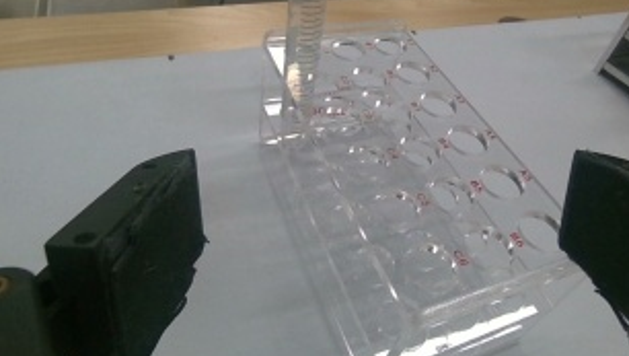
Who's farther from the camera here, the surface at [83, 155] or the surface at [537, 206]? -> the surface at [83, 155]
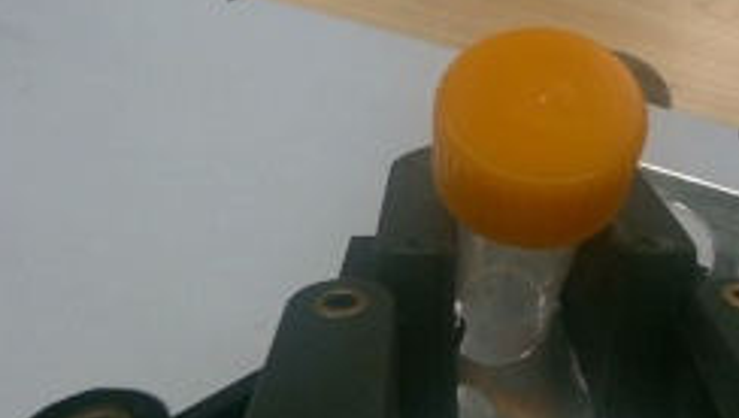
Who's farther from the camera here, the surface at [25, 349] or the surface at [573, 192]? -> the surface at [25, 349]
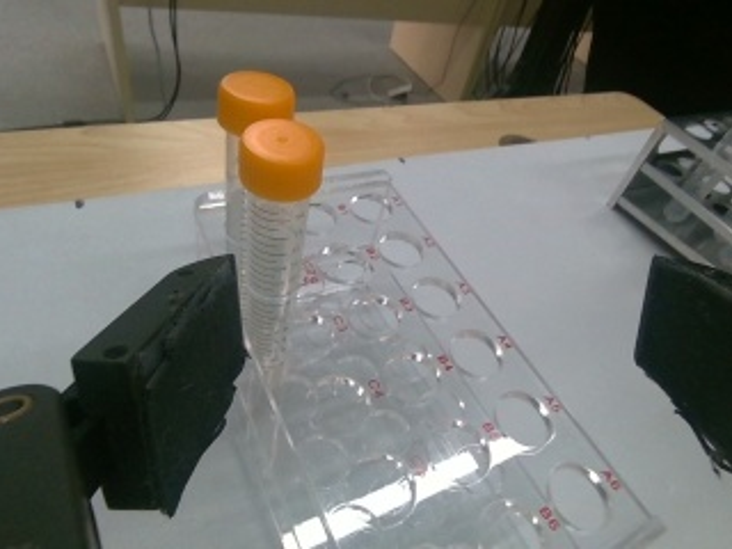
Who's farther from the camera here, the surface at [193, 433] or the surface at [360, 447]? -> the surface at [360, 447]
